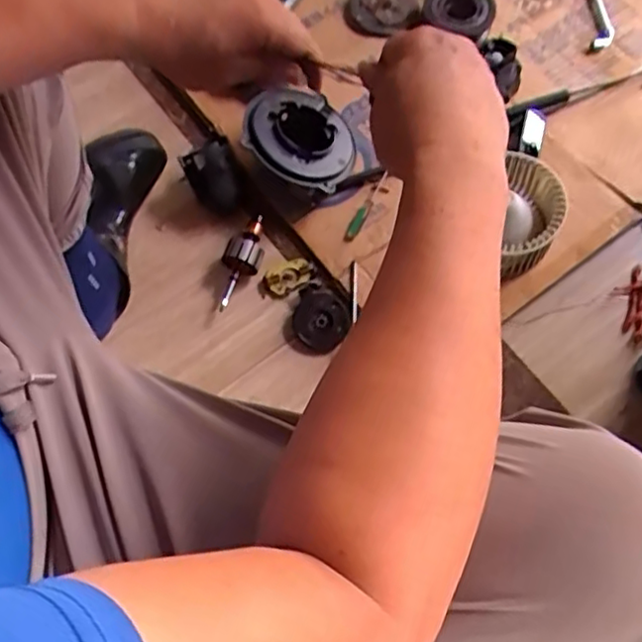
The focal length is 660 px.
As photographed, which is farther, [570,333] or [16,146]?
[570,333]

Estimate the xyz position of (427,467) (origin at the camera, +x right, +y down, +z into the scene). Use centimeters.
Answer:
(4.3, 6.0, 26.8)

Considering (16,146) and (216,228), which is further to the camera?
(216,228)

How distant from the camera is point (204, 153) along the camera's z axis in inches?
31.66

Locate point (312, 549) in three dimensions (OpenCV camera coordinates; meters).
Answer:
(-0.003, 0.090, 0.258)

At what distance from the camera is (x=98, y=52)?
40.9 cm

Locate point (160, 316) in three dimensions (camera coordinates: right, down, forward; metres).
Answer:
(-0.203, -0.006, 0.829)

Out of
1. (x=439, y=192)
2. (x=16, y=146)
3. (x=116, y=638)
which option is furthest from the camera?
(x=16, y=146)

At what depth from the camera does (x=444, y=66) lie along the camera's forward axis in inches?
13.39

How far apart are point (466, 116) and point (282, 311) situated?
1.686 ft

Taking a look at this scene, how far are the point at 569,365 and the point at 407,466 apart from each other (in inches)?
26.02

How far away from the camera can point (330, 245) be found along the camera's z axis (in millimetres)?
827

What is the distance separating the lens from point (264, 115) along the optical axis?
779mm

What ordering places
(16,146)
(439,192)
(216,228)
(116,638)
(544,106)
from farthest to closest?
(544,106) → (216,228) → (16,146) → (439,192) → (116,638)

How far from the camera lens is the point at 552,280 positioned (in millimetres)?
882

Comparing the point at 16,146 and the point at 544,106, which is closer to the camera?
the point at 16,146

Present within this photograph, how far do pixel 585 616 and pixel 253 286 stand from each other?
0.59 metres

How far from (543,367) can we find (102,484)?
64.6cm

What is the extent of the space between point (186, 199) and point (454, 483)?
2.205 feet

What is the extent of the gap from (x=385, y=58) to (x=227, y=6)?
4.64 inches

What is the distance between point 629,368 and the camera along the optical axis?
2.756 feet

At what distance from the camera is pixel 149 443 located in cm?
40.3

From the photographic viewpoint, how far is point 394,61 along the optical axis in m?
0.35
